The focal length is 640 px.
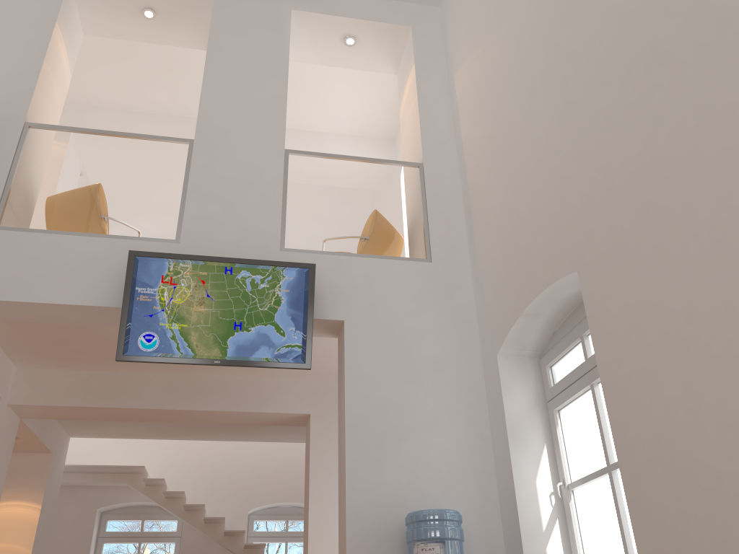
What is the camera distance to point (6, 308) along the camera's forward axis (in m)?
4.76

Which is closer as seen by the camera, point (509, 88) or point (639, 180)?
point (639, 180)

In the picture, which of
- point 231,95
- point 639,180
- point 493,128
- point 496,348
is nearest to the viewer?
point 639,180

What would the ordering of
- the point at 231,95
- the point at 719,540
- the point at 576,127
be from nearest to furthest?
the point at 719,540
the point at 576,127
the point at 231,95

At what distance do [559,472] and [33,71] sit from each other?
553cm

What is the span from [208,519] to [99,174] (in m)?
5.70

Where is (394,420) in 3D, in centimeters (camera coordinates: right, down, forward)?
(19, 107, 476)

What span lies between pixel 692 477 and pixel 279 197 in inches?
154

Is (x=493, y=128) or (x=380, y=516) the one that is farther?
(x=493, y=128)

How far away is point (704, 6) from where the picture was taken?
9.16 ft

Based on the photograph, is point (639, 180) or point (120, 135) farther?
point (120, 135)

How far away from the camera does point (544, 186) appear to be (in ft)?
13.9

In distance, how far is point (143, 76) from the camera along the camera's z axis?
8.02 m

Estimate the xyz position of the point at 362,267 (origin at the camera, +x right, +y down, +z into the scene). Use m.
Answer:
(-0.06, -0.08, 5.37)

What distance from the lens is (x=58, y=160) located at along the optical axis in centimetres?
534

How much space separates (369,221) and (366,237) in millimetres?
168

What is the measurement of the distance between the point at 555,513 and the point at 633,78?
2826mm

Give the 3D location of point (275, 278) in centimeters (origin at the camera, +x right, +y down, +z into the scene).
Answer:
(-72, 1, 490)

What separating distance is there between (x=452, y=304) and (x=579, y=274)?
5.76 feet

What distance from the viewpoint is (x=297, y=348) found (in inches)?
189

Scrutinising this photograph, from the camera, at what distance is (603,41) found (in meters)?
3.62

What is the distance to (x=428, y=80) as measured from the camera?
663 centimetres

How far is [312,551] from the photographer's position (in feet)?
21.3
